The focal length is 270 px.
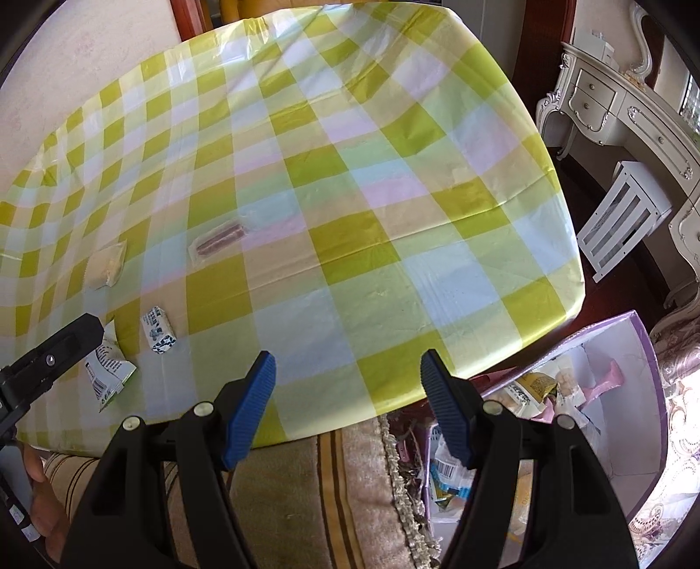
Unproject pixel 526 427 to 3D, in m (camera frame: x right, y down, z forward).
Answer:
(0.058, 0.045, 0.065)

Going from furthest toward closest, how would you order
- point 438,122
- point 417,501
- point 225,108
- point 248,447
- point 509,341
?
point 225,108 → point 438,122 → point 509,341 → point 417,501 → point 248,447

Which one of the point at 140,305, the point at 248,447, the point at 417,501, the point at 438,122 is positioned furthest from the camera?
the point at 438,122

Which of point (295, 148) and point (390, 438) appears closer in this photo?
point (390, 438)

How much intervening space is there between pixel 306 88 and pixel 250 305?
32.4 cm

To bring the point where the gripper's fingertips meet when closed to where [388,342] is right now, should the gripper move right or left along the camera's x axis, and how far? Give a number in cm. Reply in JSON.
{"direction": "right", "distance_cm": 2.4}

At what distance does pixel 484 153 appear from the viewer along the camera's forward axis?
0.691 ft

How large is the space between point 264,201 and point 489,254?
0.664 ft

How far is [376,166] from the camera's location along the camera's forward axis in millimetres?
245

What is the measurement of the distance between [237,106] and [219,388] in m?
0.40

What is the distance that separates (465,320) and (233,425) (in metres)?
0.15

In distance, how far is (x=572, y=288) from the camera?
173 mm

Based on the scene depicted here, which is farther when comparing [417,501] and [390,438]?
[390,438]

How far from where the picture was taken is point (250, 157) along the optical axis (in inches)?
10.73

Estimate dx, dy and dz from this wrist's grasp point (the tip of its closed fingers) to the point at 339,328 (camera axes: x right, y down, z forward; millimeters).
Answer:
(-7, -11, 45)

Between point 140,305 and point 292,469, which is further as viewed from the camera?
point 140,305

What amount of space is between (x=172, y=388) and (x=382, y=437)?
15.7 cm

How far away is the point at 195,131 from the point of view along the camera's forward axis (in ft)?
1.05

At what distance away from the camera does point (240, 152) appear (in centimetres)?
28.1

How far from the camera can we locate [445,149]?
0.765ft

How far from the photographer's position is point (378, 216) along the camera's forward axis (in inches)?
8.47

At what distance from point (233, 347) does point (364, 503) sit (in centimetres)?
13.2

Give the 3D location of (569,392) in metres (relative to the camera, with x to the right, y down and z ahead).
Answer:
(0.272, 0.129, 0.230)

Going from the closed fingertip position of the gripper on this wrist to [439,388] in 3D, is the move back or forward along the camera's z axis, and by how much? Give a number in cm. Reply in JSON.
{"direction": "back", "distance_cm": 3.6}

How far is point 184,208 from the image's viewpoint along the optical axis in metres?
0.24

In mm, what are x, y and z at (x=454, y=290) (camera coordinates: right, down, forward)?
(75, 2, 181)

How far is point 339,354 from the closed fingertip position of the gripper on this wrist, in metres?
0.04
